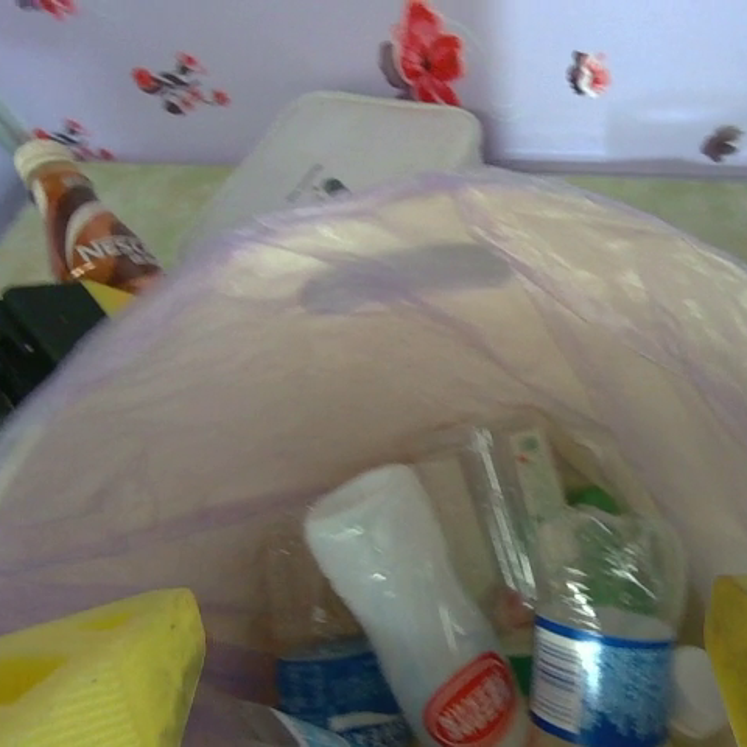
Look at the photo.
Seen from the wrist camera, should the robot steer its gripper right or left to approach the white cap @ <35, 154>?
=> left
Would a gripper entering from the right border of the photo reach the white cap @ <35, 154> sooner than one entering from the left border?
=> no
